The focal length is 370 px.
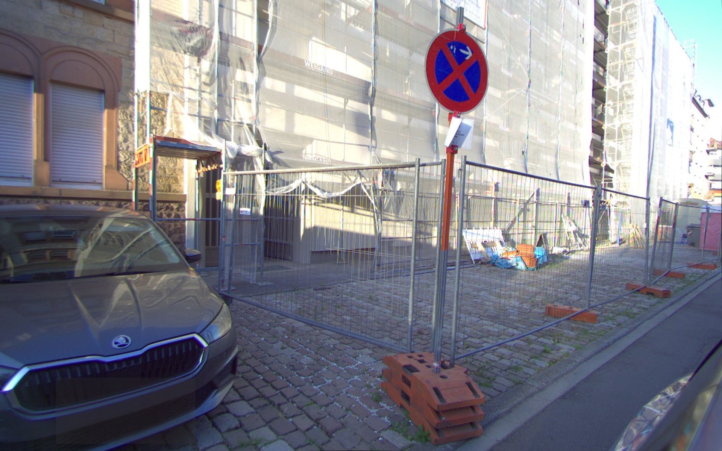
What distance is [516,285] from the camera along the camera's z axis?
787cm

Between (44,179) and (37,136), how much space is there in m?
0.72

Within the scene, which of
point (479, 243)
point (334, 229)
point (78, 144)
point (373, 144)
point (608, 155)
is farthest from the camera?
point (608, 155)

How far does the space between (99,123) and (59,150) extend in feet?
2.64

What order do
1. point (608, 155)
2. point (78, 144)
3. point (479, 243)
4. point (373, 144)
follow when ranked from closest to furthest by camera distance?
1. point (78, 144)
2. point (373, 144)
3. point (479, 243)
4. point (608, 155)

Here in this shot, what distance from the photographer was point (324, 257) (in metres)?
10.3

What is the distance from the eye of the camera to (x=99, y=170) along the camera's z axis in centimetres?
713

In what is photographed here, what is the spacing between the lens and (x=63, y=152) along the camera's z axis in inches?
266

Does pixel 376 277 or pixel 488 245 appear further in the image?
pixel 488 245

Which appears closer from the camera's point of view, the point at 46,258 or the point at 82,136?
the point at 46,258

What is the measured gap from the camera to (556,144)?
52.9ft

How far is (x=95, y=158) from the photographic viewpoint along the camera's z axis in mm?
7079

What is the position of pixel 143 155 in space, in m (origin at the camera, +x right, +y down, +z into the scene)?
(-4.19, -1.24, 7.34)

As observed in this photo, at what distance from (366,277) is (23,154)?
257 inches

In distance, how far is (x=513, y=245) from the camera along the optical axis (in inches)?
516

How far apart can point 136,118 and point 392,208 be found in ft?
23.5

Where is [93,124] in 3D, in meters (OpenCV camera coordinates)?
(-4.96, -1.76, 7.03)

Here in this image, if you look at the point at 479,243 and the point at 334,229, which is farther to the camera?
the point at 479,243

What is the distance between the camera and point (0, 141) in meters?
6.24

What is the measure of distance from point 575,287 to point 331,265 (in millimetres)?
5513

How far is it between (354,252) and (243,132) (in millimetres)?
4443

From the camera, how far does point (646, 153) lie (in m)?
20.8

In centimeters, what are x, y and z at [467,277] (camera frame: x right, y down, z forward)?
(253, 124, 847)
